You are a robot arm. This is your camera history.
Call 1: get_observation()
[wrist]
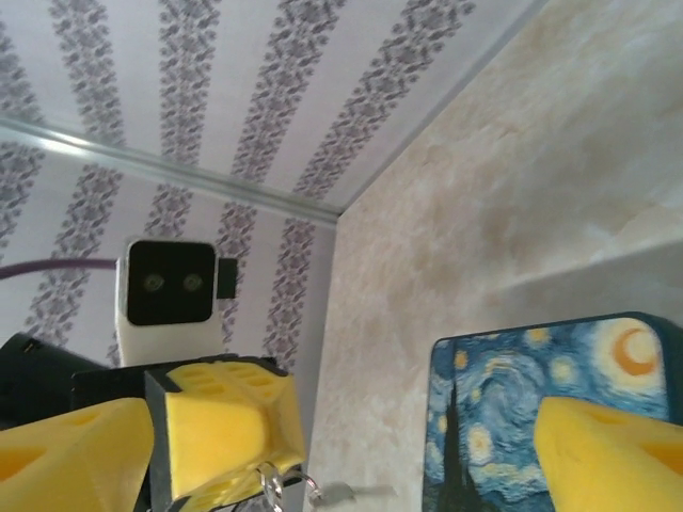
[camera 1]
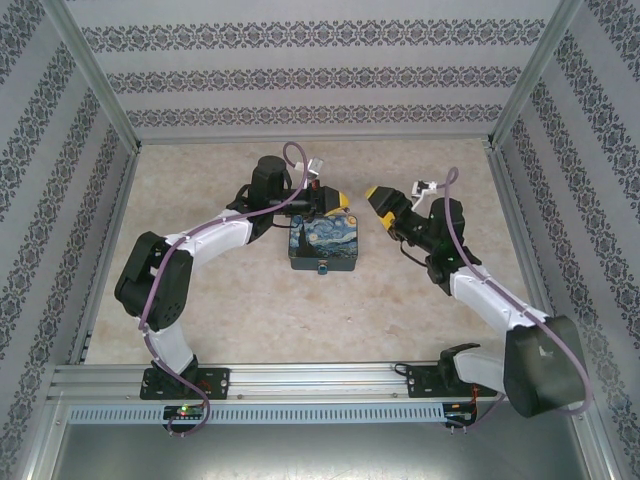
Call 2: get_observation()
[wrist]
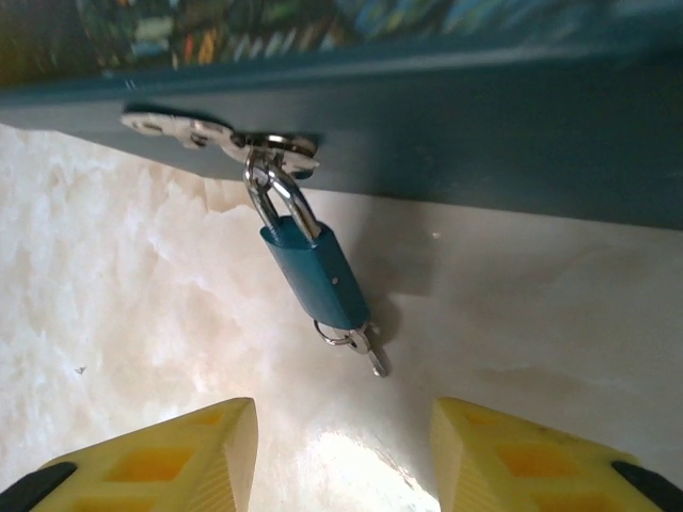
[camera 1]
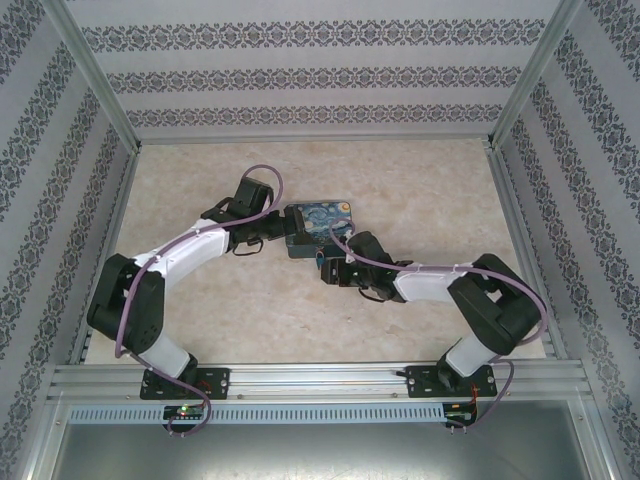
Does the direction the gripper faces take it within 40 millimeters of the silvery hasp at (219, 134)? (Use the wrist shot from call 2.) no
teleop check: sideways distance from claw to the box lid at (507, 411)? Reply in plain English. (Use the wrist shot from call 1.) The side offset from the fingertips to the box lid at (507, 411) works out to 94 millimeters to the right.
